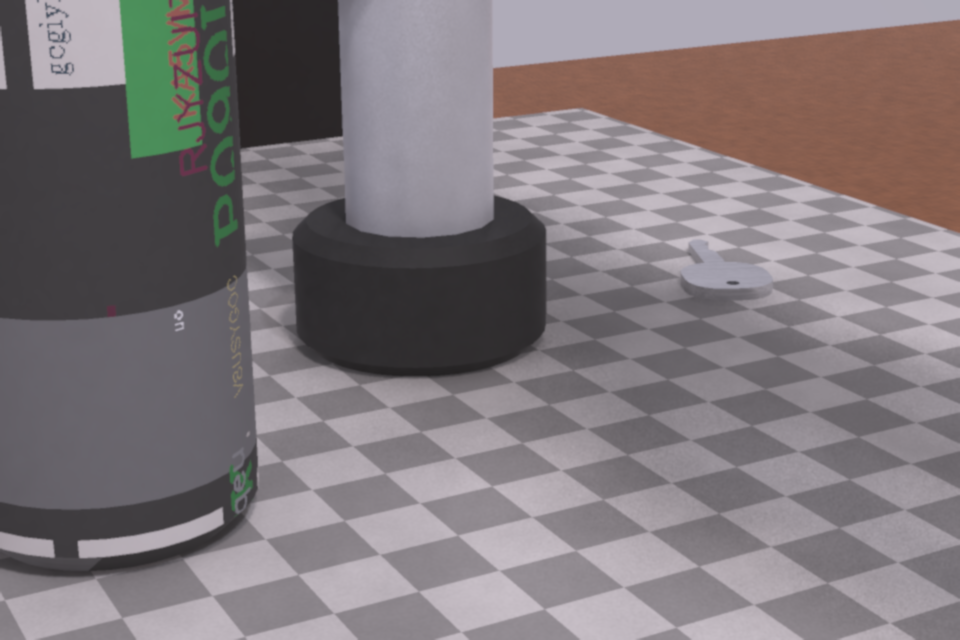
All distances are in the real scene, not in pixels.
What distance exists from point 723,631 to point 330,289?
0.535ft

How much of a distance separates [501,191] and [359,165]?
18.9cm

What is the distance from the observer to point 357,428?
397 millimetres

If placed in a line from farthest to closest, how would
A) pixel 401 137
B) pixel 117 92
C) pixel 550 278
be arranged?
pixel 550 278, pixel 401 137, pixel 117 92

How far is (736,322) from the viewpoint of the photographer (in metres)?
0.469

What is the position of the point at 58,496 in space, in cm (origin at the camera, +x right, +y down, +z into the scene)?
(-8.1, 3.4, 31.6)

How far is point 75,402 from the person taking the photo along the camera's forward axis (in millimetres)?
310

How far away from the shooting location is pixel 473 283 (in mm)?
421

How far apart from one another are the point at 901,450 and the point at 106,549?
7.19 inches

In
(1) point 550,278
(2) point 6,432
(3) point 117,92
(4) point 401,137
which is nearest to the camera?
(3) point 117,92

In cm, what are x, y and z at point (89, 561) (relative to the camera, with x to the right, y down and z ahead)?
(-7.7, 4.8, 32.3)

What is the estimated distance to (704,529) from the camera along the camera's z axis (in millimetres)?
344

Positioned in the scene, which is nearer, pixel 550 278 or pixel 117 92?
pixel 117 92

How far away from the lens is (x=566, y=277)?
1.677 feet

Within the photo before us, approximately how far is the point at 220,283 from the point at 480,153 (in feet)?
0.413

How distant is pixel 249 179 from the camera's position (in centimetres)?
63.4

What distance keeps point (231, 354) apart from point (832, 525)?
13.0 centimetres

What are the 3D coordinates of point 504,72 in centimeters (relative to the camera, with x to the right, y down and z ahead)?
(8.1, -81.9, 542.4)

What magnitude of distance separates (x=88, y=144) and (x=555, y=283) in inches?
9.10

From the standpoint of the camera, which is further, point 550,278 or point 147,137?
point 550,278

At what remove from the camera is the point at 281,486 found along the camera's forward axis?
1.200 ft

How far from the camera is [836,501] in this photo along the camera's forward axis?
356mm
